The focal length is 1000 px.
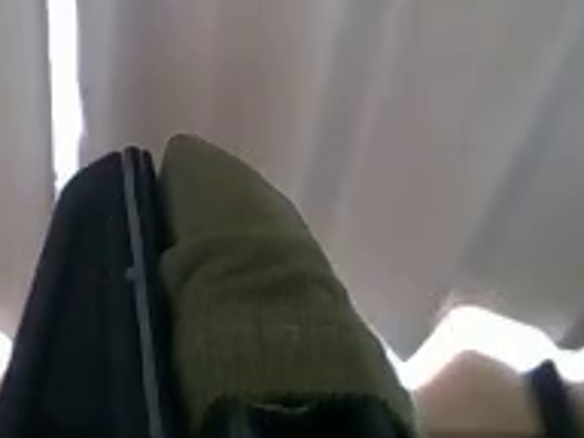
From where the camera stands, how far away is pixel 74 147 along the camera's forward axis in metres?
0.794

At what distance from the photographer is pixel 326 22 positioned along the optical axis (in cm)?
72.8

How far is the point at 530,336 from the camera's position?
46.56 inches

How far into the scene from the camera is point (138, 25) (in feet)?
2.316

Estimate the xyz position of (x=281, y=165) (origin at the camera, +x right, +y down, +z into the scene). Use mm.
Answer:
(-14, -47, 873)

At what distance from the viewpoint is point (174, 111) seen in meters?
0.802

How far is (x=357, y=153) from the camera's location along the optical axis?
0.875 m

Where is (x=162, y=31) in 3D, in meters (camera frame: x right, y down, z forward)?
(-0.098, -0.139, 0.723)

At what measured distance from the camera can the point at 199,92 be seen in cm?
79.1

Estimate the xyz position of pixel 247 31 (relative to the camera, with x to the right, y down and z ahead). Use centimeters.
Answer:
(-3.6, -13.8, 73.5)

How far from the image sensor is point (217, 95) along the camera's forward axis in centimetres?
79.5

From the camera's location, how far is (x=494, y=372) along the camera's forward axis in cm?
123.6
